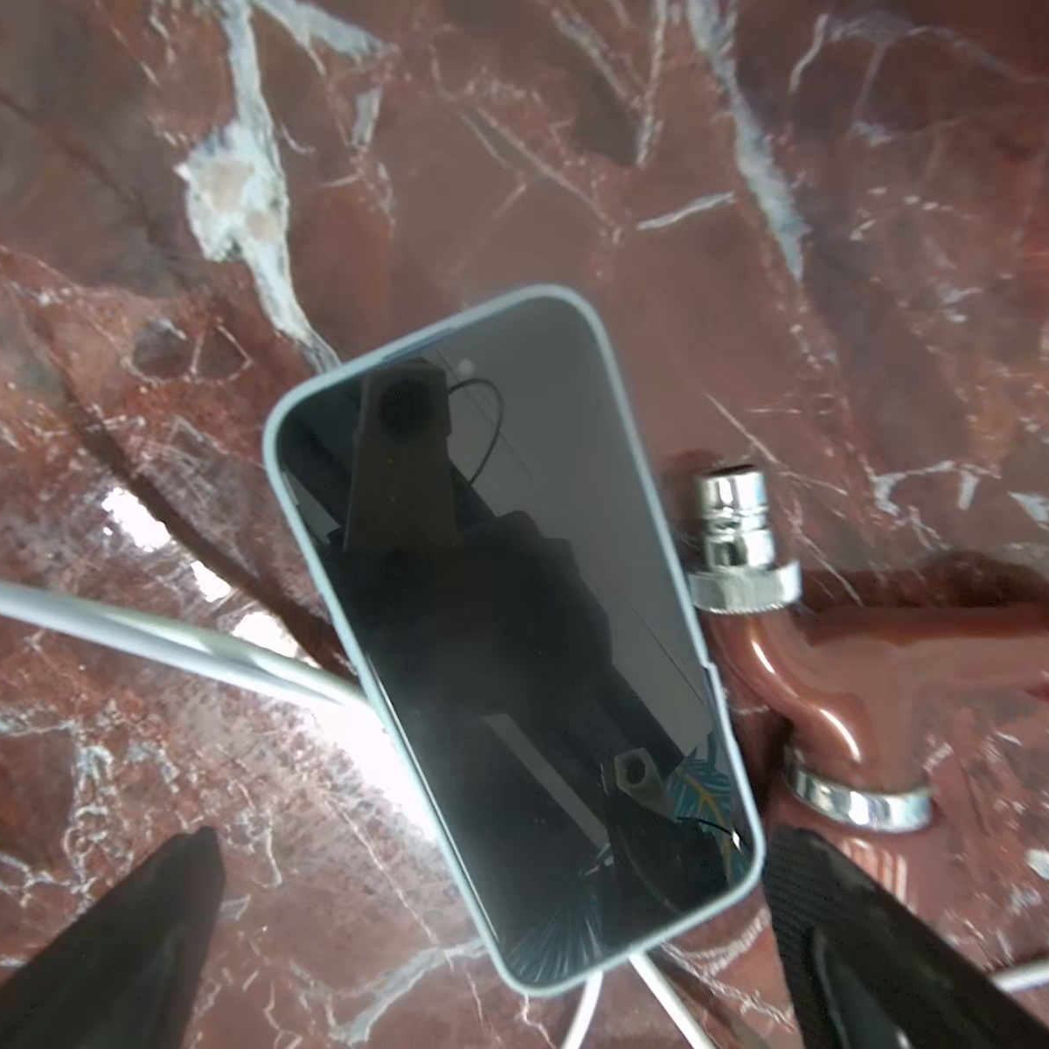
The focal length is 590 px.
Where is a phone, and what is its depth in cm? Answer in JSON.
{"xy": [460, 475], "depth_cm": 12.3}
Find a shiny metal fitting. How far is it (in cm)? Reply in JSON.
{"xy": [739, 584], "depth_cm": 12.7}
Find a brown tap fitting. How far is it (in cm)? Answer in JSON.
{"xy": [844, 668], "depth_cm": 13.1}
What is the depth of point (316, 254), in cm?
12.5
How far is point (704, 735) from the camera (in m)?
0.14
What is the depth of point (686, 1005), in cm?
17.7
